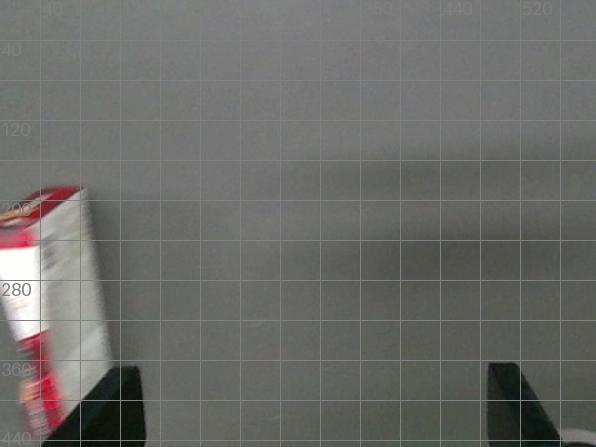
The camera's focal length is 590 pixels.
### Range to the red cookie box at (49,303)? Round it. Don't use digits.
Fifty-one centimetres.

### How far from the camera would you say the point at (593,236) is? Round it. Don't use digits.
Fifty-four centimetres.

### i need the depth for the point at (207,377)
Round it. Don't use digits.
Sixty-three centimetres.

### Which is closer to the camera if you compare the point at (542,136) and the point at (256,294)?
The point at (542,136).

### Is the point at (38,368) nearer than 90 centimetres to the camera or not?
Yes.

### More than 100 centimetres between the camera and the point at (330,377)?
No.

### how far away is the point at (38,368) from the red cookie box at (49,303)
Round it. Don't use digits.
Five centimetres.

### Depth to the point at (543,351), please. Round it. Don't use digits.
Fifty-nine centimetres.

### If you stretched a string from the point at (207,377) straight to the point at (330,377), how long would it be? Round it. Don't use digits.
Thirteen centimetres.

